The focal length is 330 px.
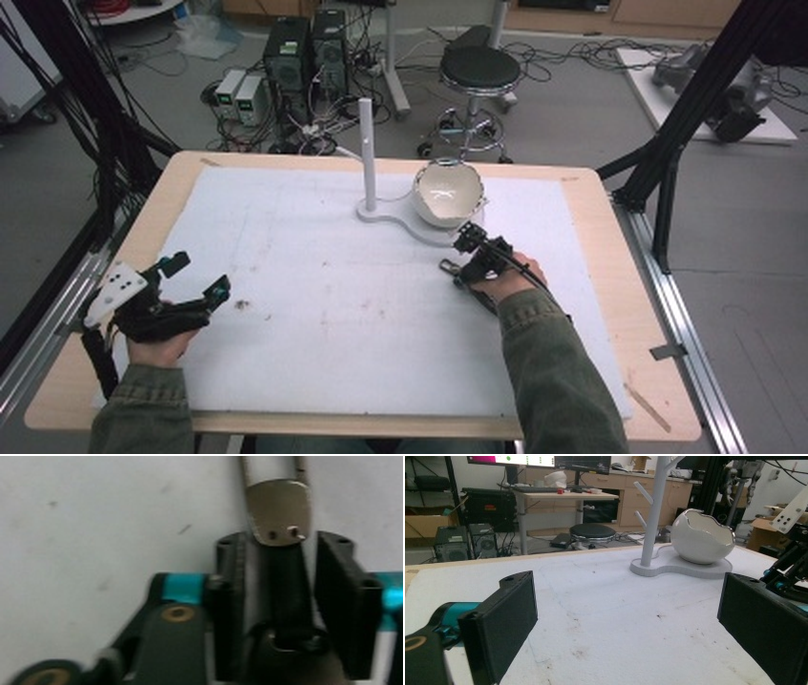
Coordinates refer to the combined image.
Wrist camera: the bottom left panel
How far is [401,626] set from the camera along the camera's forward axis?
0.197 ft

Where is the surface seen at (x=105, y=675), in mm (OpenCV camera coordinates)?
(-16, 18, 62)

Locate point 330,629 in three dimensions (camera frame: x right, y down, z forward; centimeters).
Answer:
(3.3, 1.5, 8.1)

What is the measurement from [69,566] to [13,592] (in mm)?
20

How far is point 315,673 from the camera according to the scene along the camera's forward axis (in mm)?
91

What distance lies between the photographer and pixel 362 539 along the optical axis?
106mm

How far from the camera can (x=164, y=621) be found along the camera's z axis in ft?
0.21

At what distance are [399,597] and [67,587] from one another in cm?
9.9

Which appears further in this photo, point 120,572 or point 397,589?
point 120,572

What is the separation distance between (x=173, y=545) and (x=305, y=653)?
5.4 centimetres

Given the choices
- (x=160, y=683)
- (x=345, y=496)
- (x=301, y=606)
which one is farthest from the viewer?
(x=345, y=496)

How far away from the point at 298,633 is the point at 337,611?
0.052ft

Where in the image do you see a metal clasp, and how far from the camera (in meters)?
[272,479], 0.108 meters

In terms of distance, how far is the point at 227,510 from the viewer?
4.34 inches

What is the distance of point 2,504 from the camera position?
118mm

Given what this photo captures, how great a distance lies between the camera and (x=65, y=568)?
0.382ft

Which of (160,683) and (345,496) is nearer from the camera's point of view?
(160,683)

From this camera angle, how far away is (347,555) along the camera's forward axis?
0.08 m
